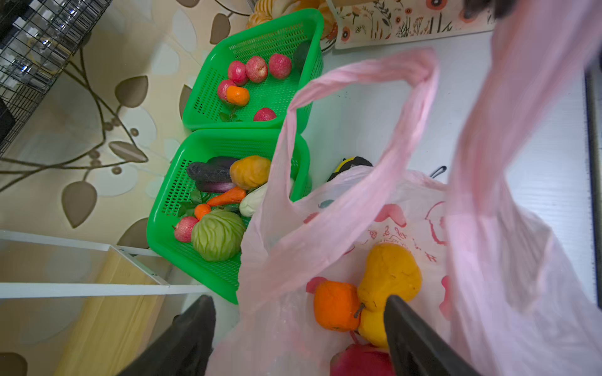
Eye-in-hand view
### Compute the depth of point (407, 48) in camera coordinates. Reply in plain English.
Point (407, 48) sits about 40.8 centimeters away.

### I want to know how far the pink dragon fruit @ (361, 361) is from the camera. Reply in plain English.
Roughly 23.1 centimeters.

### Which of point (150, 279) and point (243, 115) is at the front, depth-wise? Reply in plain English.
It's point (150, 279).

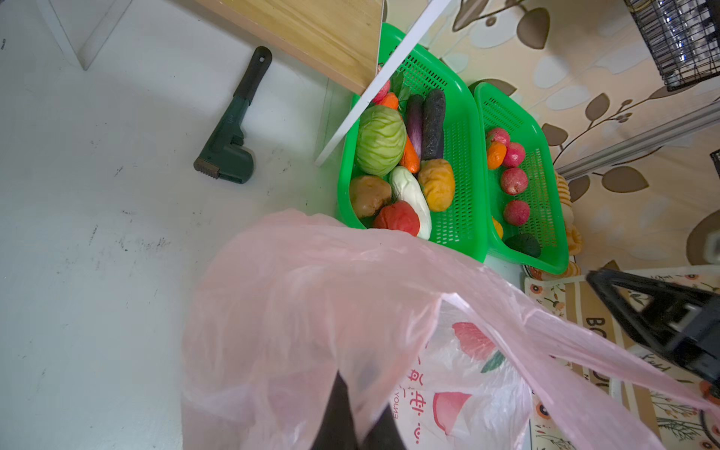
### Compute the depth of point (414, 106) in camera coordinates. Reply in plain English.
Point (414, 106) sits about 49.3 centimeters away.

### I want to know how far point (589, 146) is from the camera. Reply in plain English.
Roughly 70.9 centimeters.

### Which of the green wrench @ (230, 148) and point (540, 424) is at the front, depth-wise? Reply in plain English.
It's the green wrench @ (230, 148).

